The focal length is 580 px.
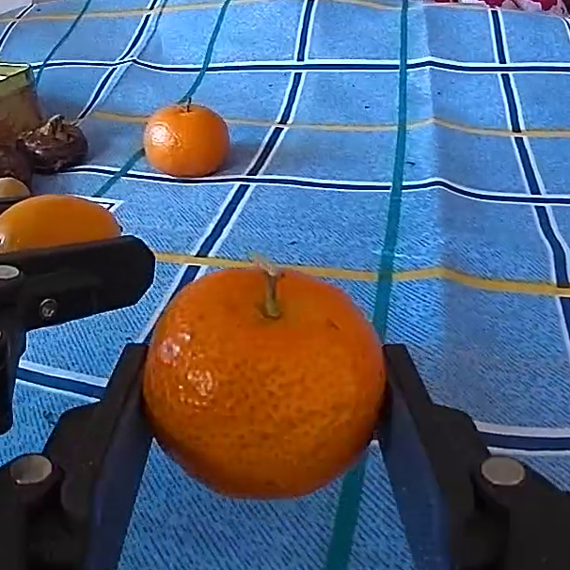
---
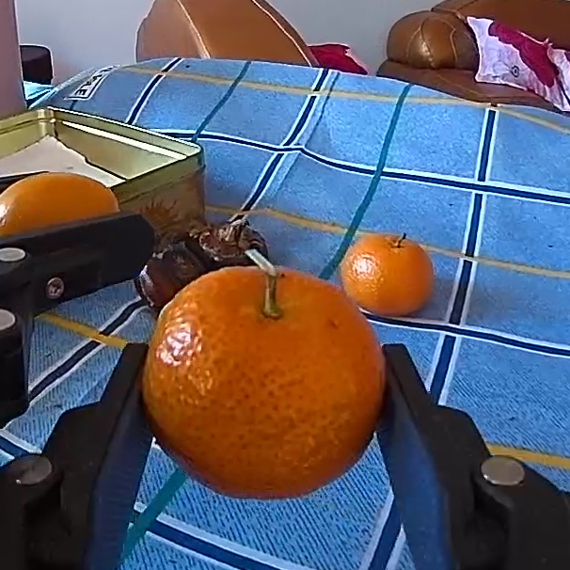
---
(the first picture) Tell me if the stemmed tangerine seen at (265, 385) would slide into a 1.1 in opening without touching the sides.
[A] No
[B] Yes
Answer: A
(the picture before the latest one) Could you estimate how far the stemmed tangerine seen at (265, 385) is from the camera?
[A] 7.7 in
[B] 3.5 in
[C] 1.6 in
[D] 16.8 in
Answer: B
